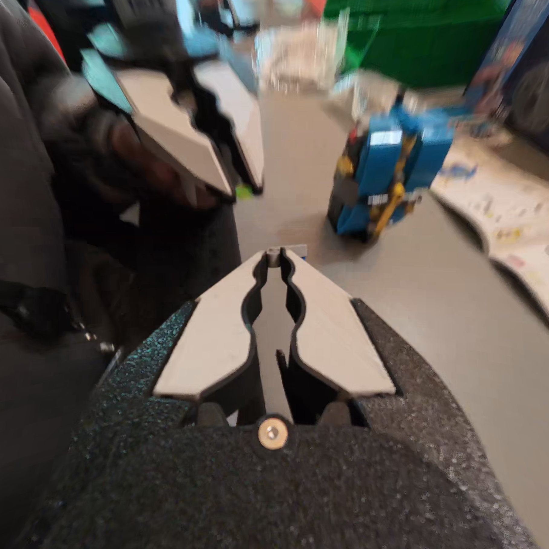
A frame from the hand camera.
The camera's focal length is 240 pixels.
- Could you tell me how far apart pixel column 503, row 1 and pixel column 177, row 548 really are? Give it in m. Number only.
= 0.78
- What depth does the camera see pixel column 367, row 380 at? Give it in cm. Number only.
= 7
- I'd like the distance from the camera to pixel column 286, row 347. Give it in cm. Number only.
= 21
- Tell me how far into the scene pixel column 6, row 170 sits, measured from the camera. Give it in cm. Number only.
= 17
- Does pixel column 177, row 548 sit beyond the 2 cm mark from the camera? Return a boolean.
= True
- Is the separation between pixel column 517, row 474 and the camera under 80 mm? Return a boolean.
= False
